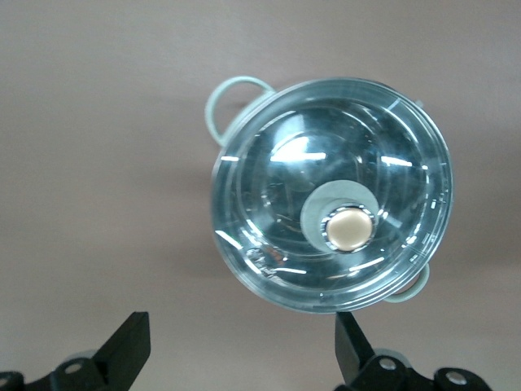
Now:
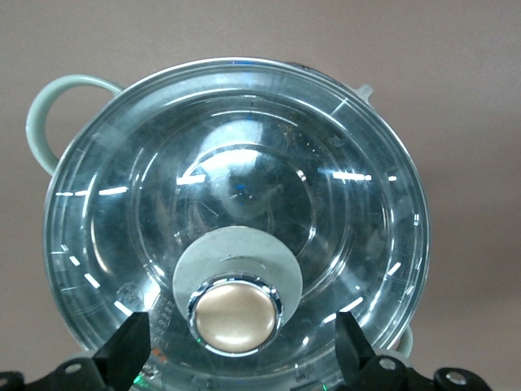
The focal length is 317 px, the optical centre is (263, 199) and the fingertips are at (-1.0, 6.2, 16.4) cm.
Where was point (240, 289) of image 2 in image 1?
[354, 213]
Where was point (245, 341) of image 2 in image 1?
[355, 243]
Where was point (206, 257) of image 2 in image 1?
[327, 197]
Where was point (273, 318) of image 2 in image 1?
[371, 231]
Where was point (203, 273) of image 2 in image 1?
[325, 205]
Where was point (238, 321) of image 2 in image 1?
[352, 231]
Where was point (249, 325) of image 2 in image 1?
[358, 234]
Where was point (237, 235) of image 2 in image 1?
[347, 185]
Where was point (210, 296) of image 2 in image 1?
[337, 216]
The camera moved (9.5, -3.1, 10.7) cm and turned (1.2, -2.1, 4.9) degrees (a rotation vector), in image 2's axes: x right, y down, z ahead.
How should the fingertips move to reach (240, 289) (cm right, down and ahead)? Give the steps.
Same point in image 1: (354, 213)
Lens distortion: small
With the camera's turn undone = (354, 213) rotated by (-1.2, 2.1, -4.9) degrees = (368, 211)
Shift in x = 368 − 240 = 128 px
Pixels from centre = 368 − 263 = 105 px
Depth = (focal length × move right − pixels from centre × move ahead) ÷ shift = (317 × 9.5 − 105 × 10.7) ÷ 128 = (3011.5 − 1123.5) ÷ 128 = 1888 ÷ 128 = 14.8 cm
Right of the camera = (x − centre x) × depth ÷ focal length = (240 − 263) × 14.8 ÷ 317 = -1.1 cm
Down from the camera = (y − centre y) × depth ÷ focal length = (289 − 199) × 14.8 ÷ 317 = 4.2 cm
From the fingertips = (right, down, depth) − fingertips = (-1.1, 4.2, 14.8) − (-1.0, 6.2, 16.4) = (-0.1, -2.0, -1.6) cm
If I closed now, would that point be between the fingertips? no
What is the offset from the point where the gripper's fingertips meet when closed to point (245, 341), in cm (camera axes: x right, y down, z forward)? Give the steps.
Same point in image 1: (355, 243)
Lens distortion: small
With the camera's turn undone = (355, 243) rotated by (-1.2, 2.1, -4.9) degrees = (372, 242)
Shift in x = 372 − 245 = 127 px
Pixels from centre = 372 − 263 = 109 px
Depth = (focal length × move right − pixels from centre × move ahead) ÷ shift = (317 × 9.5 − 109 × 10.7) ÷ 127 = (3011.5 − 1166.3) ÷ 127 = 1845.2 ÷ 127 = 14.5 cm
Right of the camera = (x − centre x) × depth ÷ focal length = (245 − 263) × 14.5 ÷ 317 = -0.8 cm
Down from the camera = (y − centre y) × depth ÷ focal length = (341 − 199) × 14.5 ÷ 317 = 6.5 cm
From the fingertips = (right, down, depth) − fingertips = (-0.8, 6.5, 14.5) − (-1.0, 6.2, 16.4) = (0.2, 0.3, -1.9) cm
If I closed now, would that point be between the fingertips? yes
